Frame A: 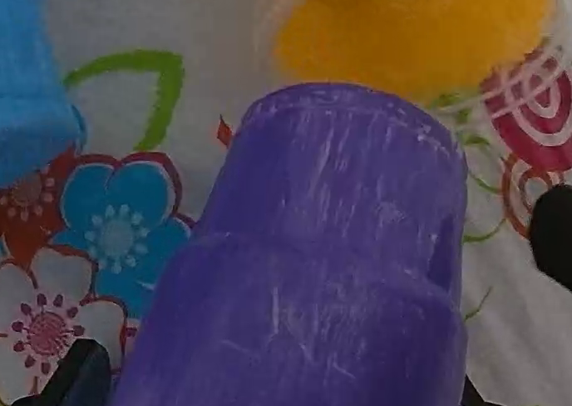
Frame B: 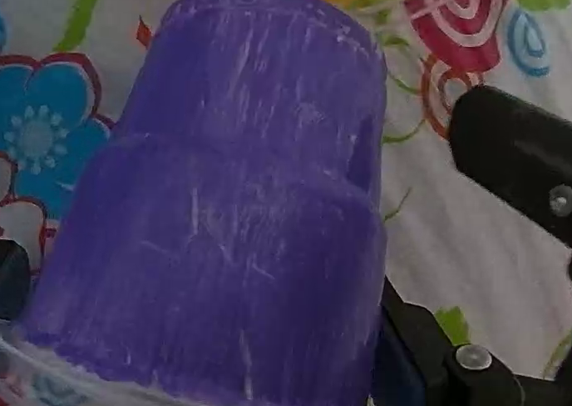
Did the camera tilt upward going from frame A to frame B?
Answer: no
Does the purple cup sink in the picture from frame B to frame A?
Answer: yes
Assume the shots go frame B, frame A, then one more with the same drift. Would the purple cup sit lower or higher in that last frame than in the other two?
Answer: lower
